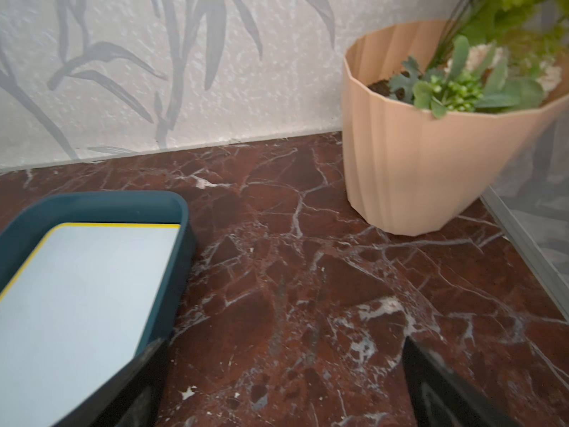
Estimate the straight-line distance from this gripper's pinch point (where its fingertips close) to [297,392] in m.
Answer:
0.186

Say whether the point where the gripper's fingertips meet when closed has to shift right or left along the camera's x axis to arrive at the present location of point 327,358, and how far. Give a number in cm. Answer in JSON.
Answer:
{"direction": "right", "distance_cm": 4.6}

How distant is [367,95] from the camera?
0.685 feet

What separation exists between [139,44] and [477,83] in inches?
18.63

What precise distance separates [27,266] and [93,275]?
106 millimetres

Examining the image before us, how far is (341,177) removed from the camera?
41.0 cm

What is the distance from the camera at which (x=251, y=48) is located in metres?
0.411

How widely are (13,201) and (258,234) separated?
1.595 ft

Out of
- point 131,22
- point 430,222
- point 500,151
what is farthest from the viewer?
point 131,22

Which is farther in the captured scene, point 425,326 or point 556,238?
point 556,238

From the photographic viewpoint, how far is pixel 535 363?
0.237 metres

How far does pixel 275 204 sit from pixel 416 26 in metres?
0.281

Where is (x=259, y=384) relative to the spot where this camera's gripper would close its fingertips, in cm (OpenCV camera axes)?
(-2.7, 11.3, 15.2)

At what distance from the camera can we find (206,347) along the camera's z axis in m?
0.273

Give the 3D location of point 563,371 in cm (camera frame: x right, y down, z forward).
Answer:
(27.0, 14.2, 23.1)

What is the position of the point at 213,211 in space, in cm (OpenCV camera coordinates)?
(-11.5, -0.2, 39.1)

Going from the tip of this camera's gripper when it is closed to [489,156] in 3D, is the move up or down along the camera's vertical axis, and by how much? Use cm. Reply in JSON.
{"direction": "up", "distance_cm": 9.6}

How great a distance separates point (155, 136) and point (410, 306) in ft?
1.801

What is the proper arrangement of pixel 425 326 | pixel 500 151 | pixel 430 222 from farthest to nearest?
pixel 430 222, pixel 425 326, pixel 500 151

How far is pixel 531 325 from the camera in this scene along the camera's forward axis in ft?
0.841

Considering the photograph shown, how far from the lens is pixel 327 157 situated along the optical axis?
0.443 metres

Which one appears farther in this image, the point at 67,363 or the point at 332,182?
the point at 332,182

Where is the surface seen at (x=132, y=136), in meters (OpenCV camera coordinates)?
(-0.325, -0.154, 0.514)

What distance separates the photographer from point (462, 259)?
0.305 m

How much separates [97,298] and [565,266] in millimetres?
600

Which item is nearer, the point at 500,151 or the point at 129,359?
the point at 500,151

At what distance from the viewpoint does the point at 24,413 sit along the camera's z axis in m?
0.227
